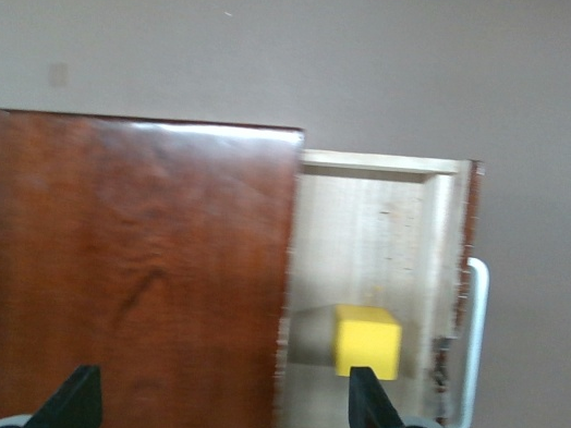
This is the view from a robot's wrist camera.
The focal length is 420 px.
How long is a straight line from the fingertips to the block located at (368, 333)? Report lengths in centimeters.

21.7 centimeters

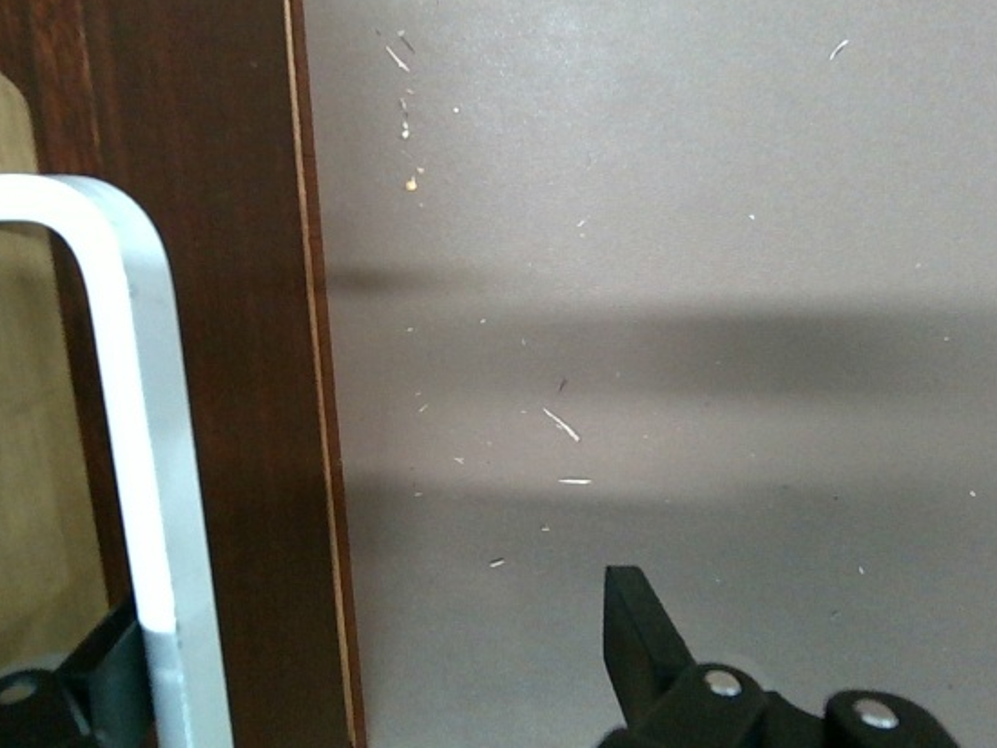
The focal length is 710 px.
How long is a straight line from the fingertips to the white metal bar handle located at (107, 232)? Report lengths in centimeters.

10.3 centimeters

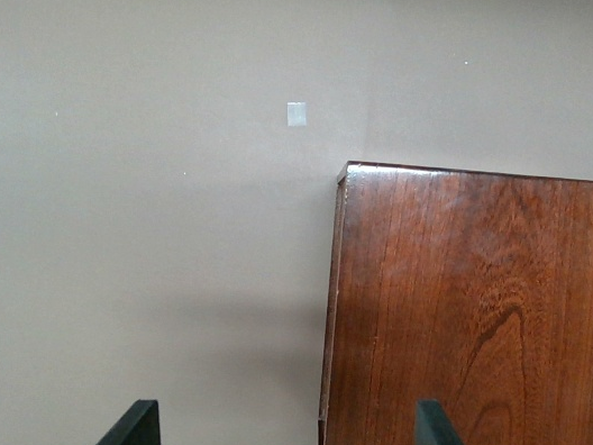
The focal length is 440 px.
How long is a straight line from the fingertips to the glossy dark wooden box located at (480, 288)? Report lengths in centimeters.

26.5 centimeters

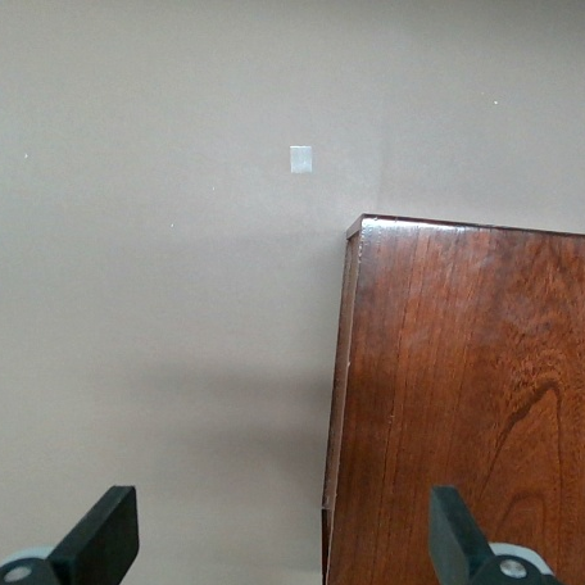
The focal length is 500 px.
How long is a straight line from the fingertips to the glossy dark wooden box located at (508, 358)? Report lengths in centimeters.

26.7 centimeters

